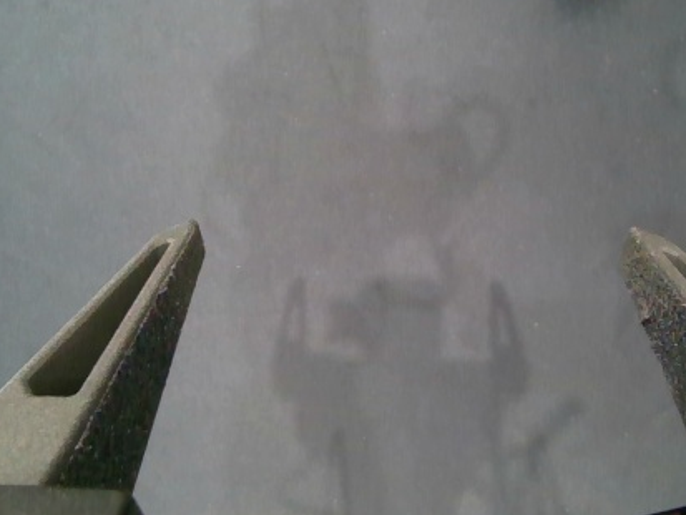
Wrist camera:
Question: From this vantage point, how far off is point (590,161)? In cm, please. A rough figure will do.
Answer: approximately 28 cm

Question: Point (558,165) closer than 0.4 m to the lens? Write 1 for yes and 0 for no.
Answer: 1

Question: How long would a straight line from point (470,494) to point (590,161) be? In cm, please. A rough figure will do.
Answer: approximately 19 cm

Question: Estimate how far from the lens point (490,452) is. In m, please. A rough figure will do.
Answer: approximately 0.28 m

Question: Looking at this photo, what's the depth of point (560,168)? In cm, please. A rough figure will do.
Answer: approximately 28 cm

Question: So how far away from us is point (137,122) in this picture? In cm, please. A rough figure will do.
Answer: approximately 30 cm

